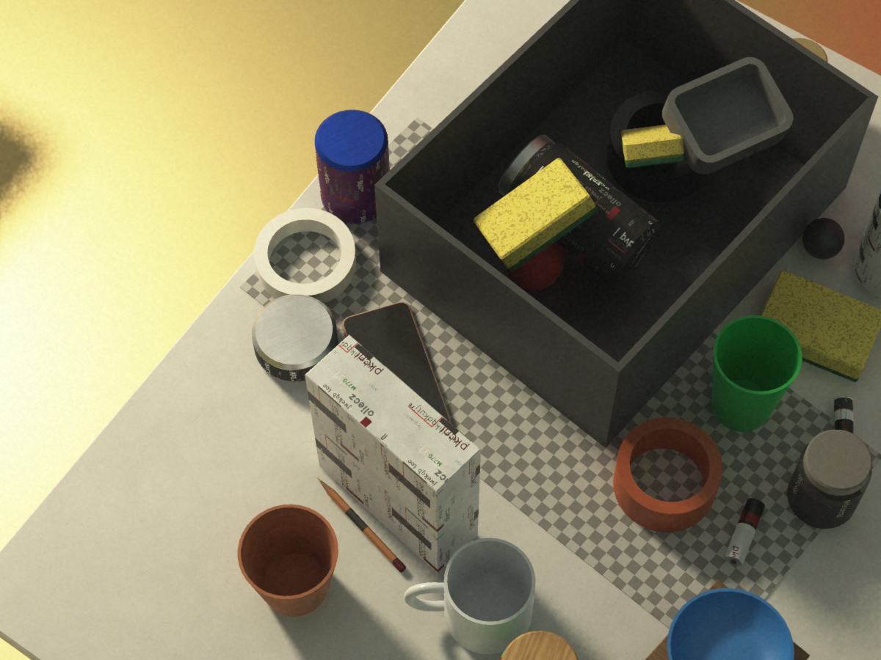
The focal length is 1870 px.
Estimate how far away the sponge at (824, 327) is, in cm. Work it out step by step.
True size ≈ 11.2 cm
Endpoints: (765, 303), (871, 347)
Apparent size = √((871 − 765)² + (347 − 303)²) = 115 px
Distance from the camera = focal length × true size ÷ apparent size = 1870 × 11.2 ÷ 115 = 182.1 cm
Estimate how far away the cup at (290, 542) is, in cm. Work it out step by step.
True size ≈ 9.6 cm
Endpoints: (271, 607), (301, 506)
Apparent size = √((301 − 271)² + (607 − 506)²) = 105 px
Distance from the camera = focal length × true size ÷ apparent size = 1870 × 9.6 ÷ 105 = 171.0 cm
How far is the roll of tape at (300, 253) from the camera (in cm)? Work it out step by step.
True size ≈ 10.5 cm
Endpoints: (254, 249), (355, 259)
Apparent size = √((355 − 254)² + (259 − 249)²) = 101 px
Distance from the camera = focal length × true size ÷ apparent size = 1870 × 10.5 ÷ 101 = 194.4 cm
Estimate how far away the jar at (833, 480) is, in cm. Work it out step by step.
True size ≈ 6.5 cm
Endpoints: (797, 465), (863, 493)
Apparent size = √((863 − 797)² + (493 − 465)²) = 72 px
Distance from the camera = focal length × true size ÷ apparent size = 1870 × 6.5 ÷ 72 = 168.8 cm
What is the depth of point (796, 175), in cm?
178.0
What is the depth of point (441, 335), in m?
1.894
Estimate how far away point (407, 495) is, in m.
1.668
